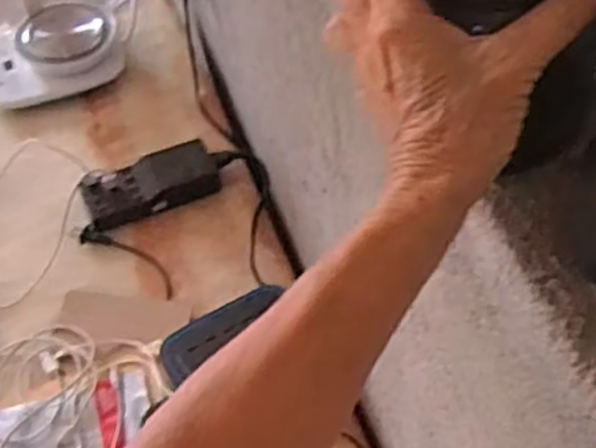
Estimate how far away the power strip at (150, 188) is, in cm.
101.4
